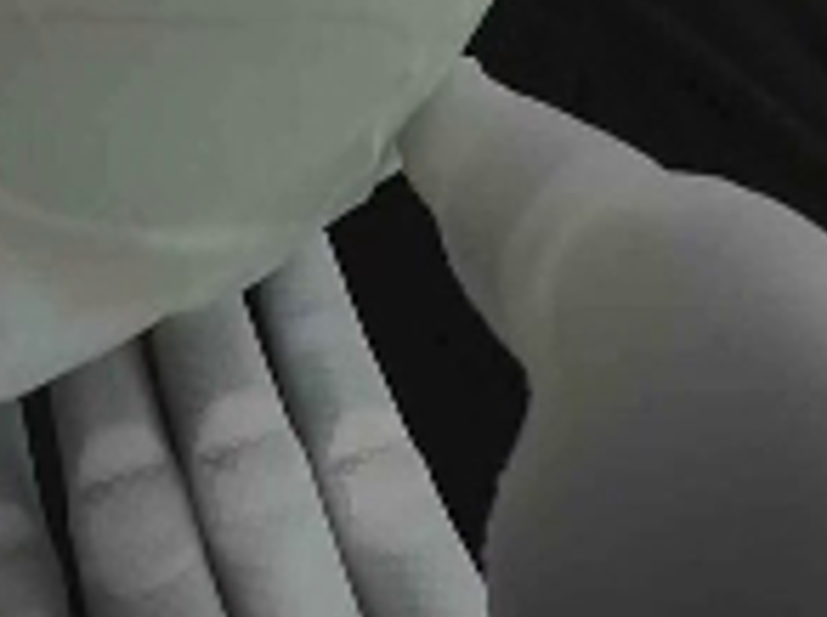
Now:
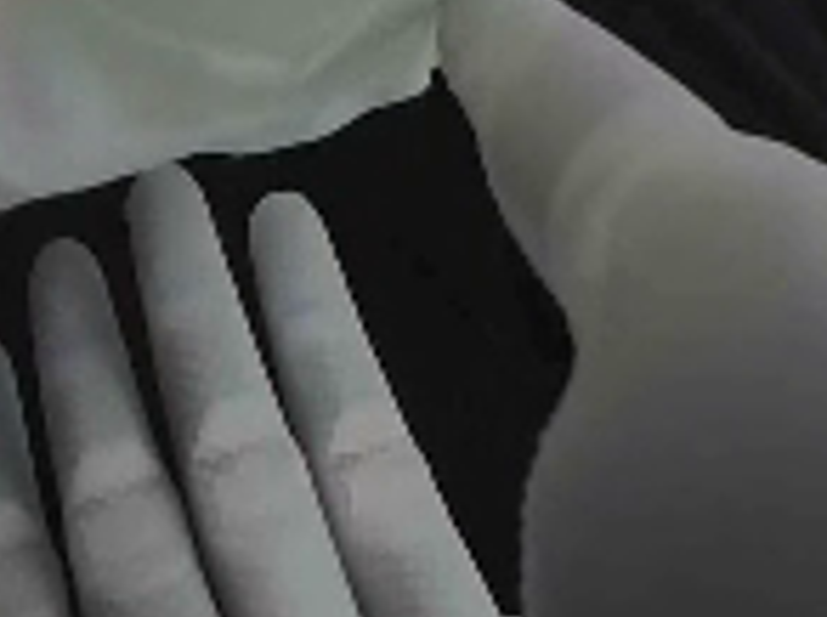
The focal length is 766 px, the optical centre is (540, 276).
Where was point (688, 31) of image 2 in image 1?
[693, 85]
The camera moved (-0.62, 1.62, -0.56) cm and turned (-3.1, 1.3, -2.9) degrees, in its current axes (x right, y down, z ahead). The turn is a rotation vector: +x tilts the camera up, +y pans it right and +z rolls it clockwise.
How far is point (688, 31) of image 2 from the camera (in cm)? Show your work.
Match in image 1: (693, 85)
Lens distortion: too large to triangulate
Estimated depth ≈ 101.6 cm
